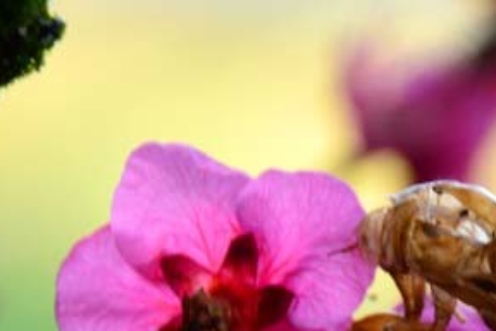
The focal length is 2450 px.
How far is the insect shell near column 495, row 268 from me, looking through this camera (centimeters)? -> The insect shell near column 495, row 268 has a depth from the camera of 19.3 cm.
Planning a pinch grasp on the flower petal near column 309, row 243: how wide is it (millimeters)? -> The estimated width of the flower petal near column 309, row 243 is 10 mm.
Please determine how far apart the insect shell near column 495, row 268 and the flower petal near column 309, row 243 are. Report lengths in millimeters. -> Measured point to point, the insect shell near column 495, row 268 and the flower petal near column 309, row 243 are 21 mm apart.
